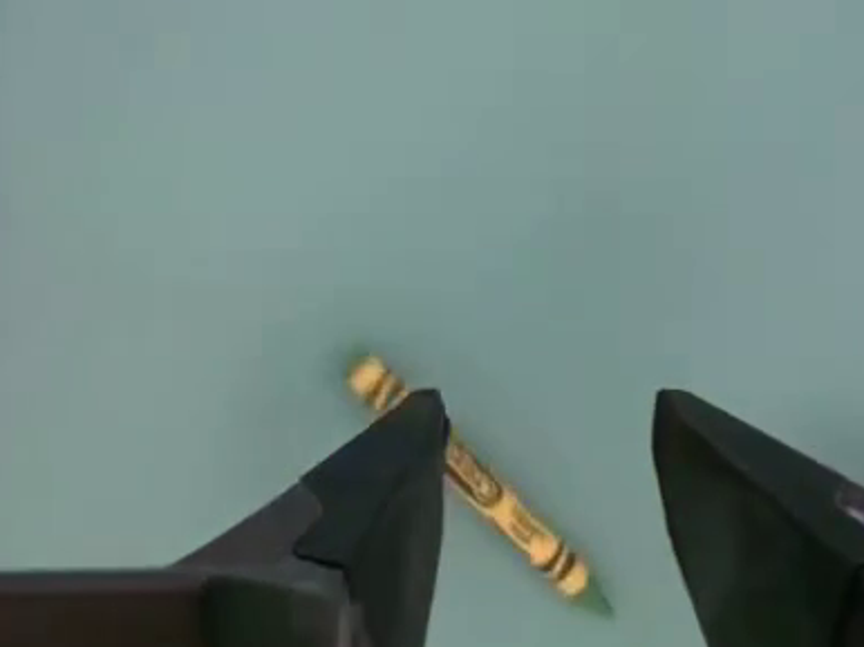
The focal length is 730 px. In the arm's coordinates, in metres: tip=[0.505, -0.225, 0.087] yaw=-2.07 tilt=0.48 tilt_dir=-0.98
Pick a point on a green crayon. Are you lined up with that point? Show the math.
Green crayon: pixel (477, 477)
Where the gripper would land: (447, 396)
Error right in the picture: about 0.007 m
Error up in the picture: about -0.021 m
Picture right, in the arm's axes = (cos(yaw), sin(yaw)) = (cos(-2.07), sin(-2.07)) = (-0.479, -0.878)
Picture up, in the arm's axes = (-sin(yaw), cos(yaw)) = (0.878, -0.479)
Move = error right * picture right + error up * picture up = 0.007 * (-0.479, -0.878) + (-0.021) * (0.878, -0.479) = (-0.022, 0.004) m
New position = tip + move = (0.505, -0.225) + (-0.022, 0.004) = (0.483, -0.221) m
Distance to move = sqrt((-0.022)^2 + 0.004^2) = 0.022 m
Lined up (within 0.02 m)? 0.022 >= 0.02, so no
